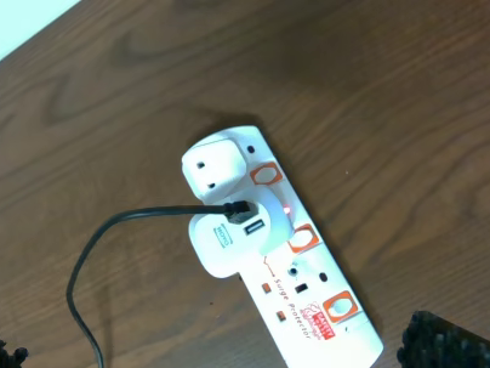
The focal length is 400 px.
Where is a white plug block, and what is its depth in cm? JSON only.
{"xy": [212, 162], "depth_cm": 30.7}
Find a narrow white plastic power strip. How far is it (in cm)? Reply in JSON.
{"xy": [269, 248], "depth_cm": 26.3}
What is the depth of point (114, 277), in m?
0.356
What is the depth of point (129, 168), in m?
0.363
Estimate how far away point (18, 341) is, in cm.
38.0
